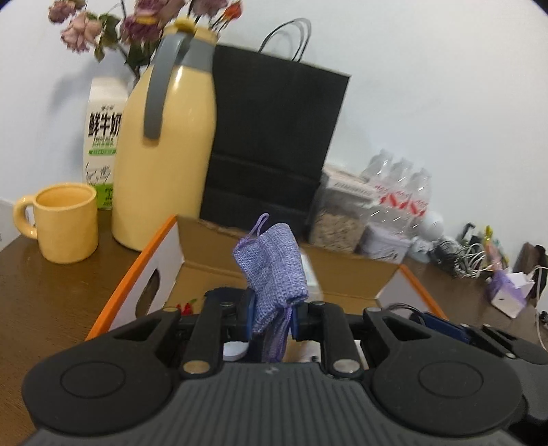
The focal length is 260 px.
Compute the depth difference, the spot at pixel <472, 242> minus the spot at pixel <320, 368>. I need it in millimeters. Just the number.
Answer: 546
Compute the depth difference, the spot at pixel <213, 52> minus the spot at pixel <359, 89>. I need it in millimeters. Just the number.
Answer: -201
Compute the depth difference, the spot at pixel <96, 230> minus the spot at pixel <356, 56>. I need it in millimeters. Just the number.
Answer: -163
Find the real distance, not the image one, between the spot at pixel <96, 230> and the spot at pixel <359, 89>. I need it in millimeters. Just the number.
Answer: 566
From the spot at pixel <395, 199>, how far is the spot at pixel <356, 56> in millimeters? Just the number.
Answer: 342
